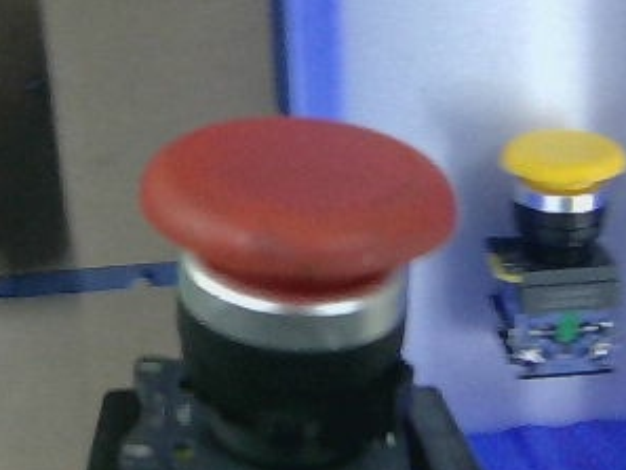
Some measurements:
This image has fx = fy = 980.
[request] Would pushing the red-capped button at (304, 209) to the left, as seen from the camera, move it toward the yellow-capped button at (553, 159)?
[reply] No.
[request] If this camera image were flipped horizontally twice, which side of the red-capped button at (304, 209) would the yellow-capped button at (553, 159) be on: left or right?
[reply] Right.
